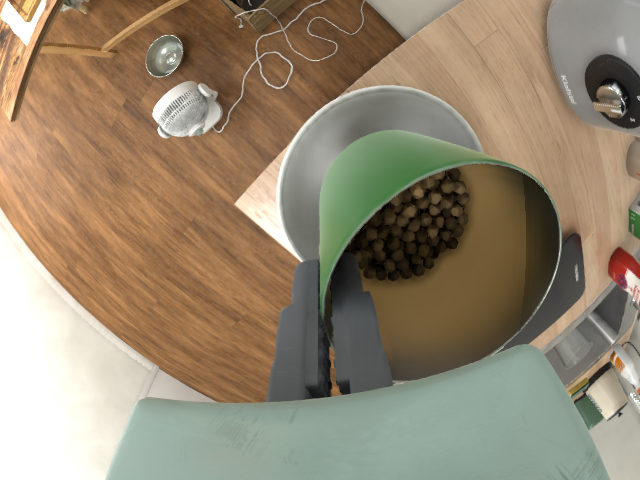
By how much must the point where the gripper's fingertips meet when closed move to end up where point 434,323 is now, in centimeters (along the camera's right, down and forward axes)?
(5.9, 4.3, -0.6)

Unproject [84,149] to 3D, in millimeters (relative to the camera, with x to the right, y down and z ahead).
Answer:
(-1349, -519, 1010)

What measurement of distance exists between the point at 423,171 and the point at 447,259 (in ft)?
0.387

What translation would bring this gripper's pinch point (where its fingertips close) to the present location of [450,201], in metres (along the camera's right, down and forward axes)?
(0.073, -0.025, 0.006)

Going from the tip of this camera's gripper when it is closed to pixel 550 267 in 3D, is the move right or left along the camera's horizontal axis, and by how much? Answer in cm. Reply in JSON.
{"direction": "right", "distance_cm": 9.0}

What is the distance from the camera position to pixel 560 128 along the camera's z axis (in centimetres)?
18.8

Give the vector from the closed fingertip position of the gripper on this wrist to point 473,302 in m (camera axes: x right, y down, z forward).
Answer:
(0.080, 0.031, -0.012)

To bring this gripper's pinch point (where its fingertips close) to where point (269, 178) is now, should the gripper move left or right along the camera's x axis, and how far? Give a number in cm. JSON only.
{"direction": "left", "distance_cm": 4.8}

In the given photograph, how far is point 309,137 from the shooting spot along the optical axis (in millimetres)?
164

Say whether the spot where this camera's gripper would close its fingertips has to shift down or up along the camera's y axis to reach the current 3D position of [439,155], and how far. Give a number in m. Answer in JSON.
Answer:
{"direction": "up", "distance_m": 0.027}

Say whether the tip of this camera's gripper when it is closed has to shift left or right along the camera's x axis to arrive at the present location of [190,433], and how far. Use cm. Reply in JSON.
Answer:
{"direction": "left", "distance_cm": 2.7}

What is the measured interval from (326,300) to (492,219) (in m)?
0.100

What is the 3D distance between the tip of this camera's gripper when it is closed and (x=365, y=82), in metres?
0.146

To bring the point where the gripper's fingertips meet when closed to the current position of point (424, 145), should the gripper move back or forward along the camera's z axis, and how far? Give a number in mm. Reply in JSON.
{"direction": "back", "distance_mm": 52}

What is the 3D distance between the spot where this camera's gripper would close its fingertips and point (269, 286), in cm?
133.4

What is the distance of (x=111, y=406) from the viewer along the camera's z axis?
1.285 metres

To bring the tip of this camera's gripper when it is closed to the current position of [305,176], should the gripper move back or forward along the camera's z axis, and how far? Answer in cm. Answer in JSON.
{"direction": "forward", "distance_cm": 5.8}

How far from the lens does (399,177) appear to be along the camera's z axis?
0.066 m

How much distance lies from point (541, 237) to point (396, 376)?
0.086 metres

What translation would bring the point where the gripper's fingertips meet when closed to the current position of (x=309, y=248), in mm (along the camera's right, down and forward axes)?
(-11, 4, 62)
